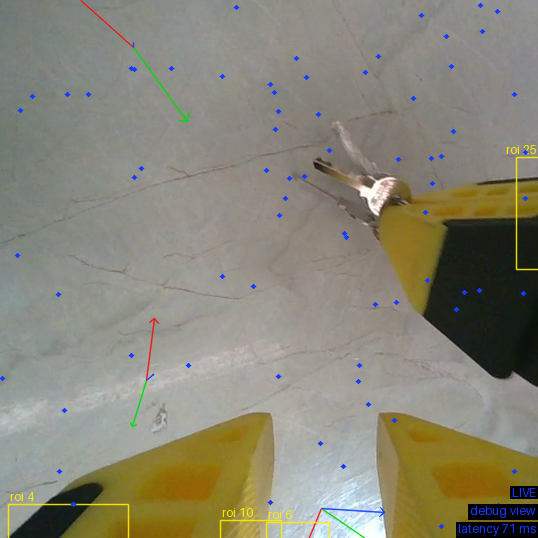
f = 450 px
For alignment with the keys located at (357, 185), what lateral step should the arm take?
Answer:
Just about 1.3 centimeters to the right.
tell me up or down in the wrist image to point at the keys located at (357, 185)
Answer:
Up.
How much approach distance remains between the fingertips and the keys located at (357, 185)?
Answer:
Roughly 10.4 centimeters ahead of the tips.
